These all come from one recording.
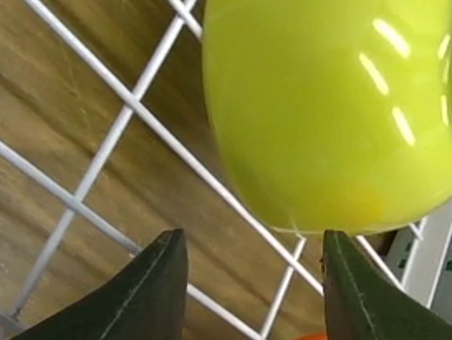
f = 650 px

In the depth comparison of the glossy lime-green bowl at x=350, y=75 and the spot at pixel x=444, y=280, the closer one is the glossy lime-green bowl at x=350, y=75.
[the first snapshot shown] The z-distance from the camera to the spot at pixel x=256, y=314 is 268 mm.
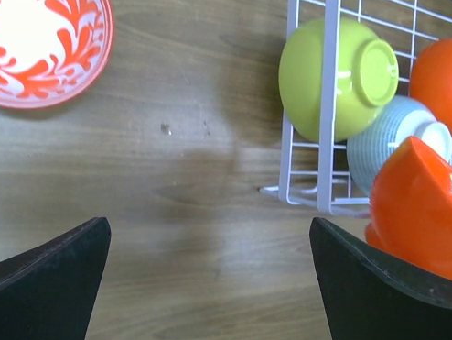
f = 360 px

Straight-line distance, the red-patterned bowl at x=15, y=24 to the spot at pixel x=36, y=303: 236 mm.
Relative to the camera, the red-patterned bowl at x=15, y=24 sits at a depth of 254 mm.
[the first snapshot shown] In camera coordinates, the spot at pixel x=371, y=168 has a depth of 156 mm.
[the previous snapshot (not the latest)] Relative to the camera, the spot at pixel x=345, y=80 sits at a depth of 147 mm.
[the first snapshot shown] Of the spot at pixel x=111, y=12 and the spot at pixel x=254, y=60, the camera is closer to the spot at pixel x=254, y=60.
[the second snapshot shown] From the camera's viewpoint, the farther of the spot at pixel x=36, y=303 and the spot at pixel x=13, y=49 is the spot at pixel x=13, y=49.
